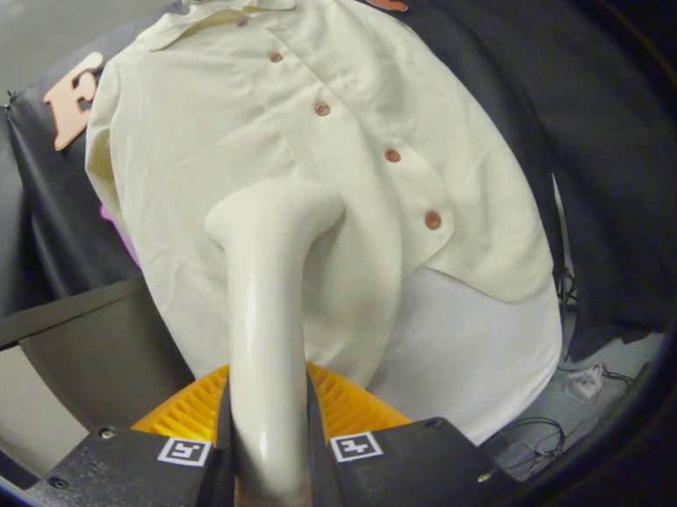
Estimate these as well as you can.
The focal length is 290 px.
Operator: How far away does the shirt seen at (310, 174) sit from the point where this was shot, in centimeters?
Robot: Approximately 23.6 centimetres
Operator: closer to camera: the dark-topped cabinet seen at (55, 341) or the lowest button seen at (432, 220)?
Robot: The dark-topped cabinet
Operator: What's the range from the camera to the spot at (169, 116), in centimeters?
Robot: Approximately 21.8 centimetres
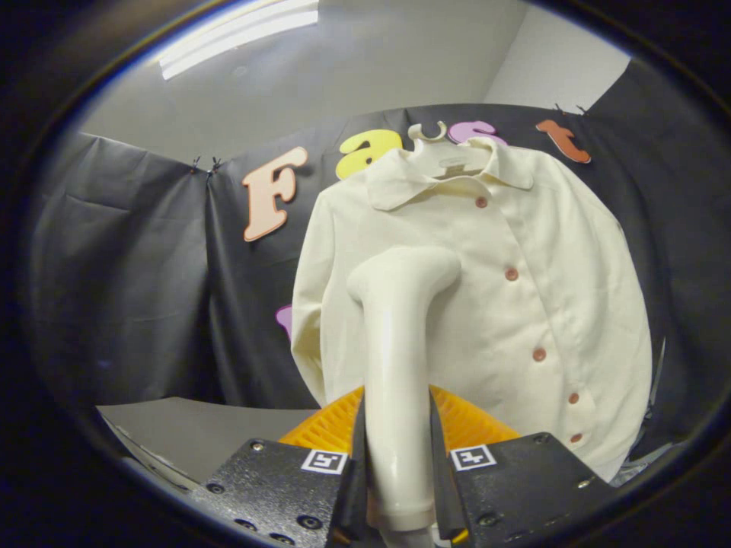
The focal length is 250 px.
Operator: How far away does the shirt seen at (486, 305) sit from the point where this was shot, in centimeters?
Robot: Approximately 21.9 centimetres
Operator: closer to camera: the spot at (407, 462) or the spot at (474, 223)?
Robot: The spot at (407, 462)
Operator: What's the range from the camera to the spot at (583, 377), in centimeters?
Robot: Approximately 16.2 centimetres
